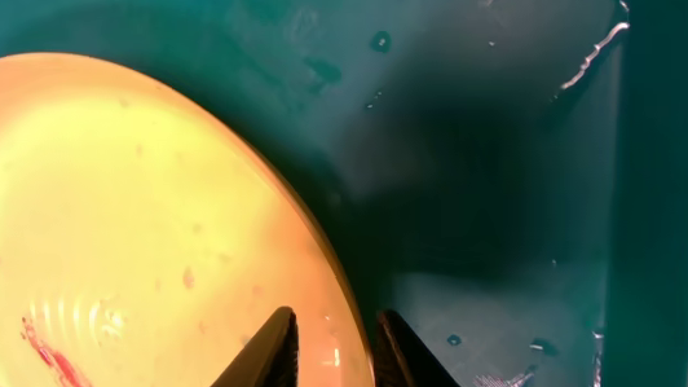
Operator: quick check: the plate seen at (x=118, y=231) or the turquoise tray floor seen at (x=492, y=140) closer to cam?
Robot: The turquoise tray floor.
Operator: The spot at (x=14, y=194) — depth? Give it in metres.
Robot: 0.138 m.
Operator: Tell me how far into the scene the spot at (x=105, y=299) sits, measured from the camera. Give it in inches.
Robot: 5.4 in.
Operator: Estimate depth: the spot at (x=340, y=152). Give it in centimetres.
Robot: 11.3 cm.
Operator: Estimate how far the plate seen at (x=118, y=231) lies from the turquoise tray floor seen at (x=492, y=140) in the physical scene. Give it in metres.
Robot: 0.112 m.
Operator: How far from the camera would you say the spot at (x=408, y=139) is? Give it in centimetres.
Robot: 10.8 cm.
